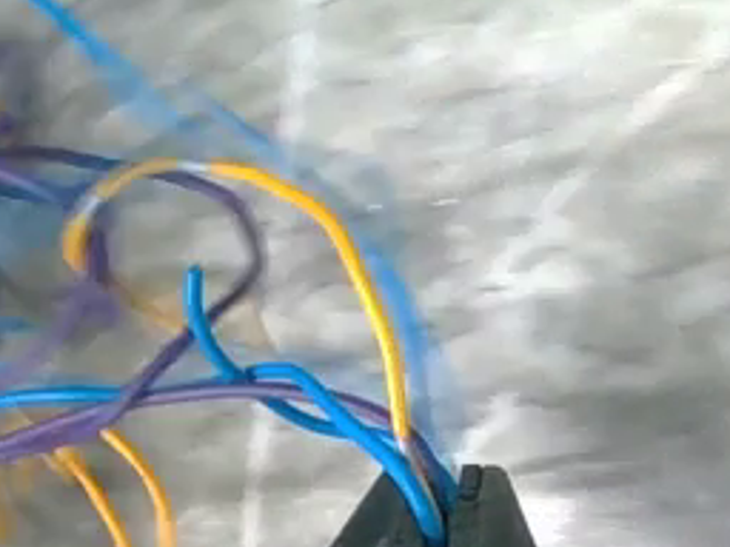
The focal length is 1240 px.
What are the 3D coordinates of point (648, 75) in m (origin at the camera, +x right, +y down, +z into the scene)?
(0.035, -0.024, 0.151)

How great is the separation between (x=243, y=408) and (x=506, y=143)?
0.06 meters

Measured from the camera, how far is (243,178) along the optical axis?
18.4 centimetres

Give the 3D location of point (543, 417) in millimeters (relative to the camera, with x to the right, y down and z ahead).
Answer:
(25, 20, 166)

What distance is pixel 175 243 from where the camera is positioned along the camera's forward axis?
192mm

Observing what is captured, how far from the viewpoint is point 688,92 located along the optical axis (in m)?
0.15

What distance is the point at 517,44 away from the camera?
159 mm

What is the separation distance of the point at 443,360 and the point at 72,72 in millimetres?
73

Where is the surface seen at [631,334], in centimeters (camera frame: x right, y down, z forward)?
(3.5, 0.8, 15.8)

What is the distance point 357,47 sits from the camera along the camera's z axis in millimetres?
171

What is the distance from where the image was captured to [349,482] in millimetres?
184

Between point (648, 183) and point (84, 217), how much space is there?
3.60 inches

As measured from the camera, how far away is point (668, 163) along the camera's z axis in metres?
0.15

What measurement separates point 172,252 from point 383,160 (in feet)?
0.13

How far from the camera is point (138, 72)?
0.622ft

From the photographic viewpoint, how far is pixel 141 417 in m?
0.20
